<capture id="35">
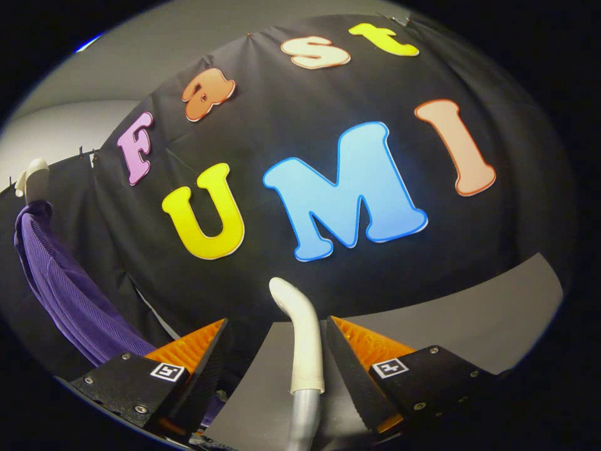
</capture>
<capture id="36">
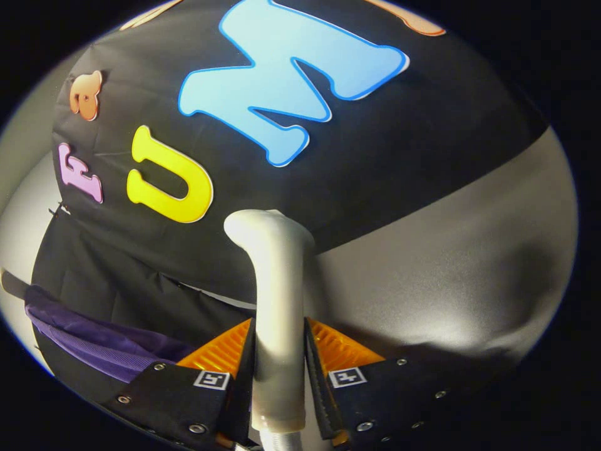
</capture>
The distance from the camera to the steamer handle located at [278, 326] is 4.3 inches.
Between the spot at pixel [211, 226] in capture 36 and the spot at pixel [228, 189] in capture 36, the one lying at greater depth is the spot at pixel [211, 226] in capture 36.
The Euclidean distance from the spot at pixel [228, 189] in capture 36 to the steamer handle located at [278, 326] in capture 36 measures 16.9 inches.
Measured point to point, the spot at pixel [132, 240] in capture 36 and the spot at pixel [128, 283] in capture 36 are 11.3 inches apart.
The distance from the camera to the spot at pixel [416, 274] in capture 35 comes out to 18.4 inches.
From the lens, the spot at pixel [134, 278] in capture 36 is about 28.8 inches away.
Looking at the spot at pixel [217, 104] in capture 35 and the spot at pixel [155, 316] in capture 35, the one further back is the spot at pixel [155, 316] in capture 35.
